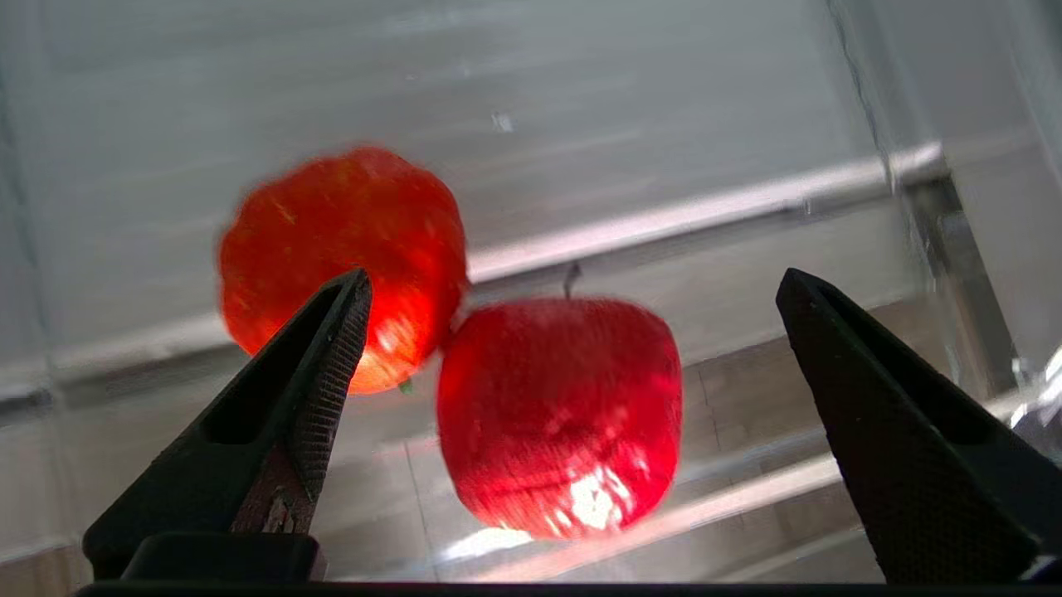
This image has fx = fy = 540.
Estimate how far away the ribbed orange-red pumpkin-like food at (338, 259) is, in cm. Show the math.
Real size ≈ 7.2 cm
Edges: (234, 219), (458, 307)
Size in pixels = √((458 − 234)² + (307 − 219)²) = 241 px
Depth = focal length × real size / size in pixels = 540 × 7.2 / 241 = 16.1 cm
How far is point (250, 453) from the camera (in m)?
0.069
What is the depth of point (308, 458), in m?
0.084
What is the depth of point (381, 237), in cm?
15.4
